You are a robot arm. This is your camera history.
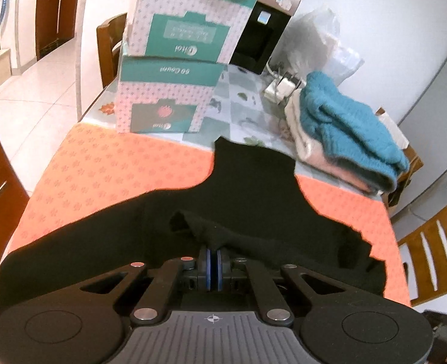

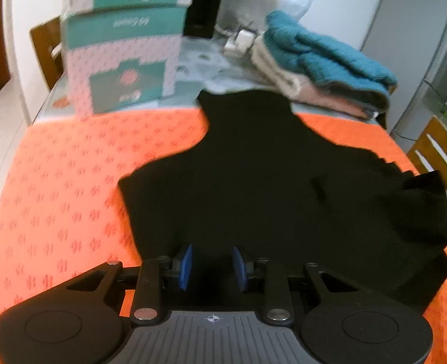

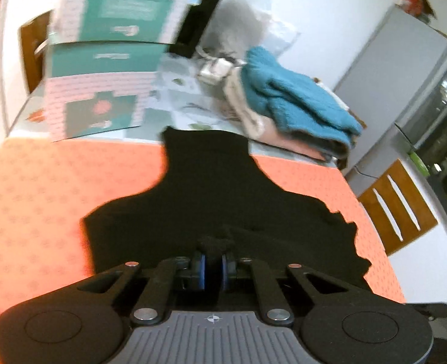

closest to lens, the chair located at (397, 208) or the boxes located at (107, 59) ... the boxes
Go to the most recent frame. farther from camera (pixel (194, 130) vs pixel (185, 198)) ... pixel (194, 130)
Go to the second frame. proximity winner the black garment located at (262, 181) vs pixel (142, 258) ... pixel (142, 258)
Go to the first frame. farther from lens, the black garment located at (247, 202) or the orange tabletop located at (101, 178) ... the black garment
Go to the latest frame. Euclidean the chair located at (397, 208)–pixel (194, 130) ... 1144 mm
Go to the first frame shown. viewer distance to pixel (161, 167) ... 355 mm
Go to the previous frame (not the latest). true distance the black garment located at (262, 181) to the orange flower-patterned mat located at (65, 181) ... 211 mm
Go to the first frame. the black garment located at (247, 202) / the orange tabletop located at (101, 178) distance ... 229 mm
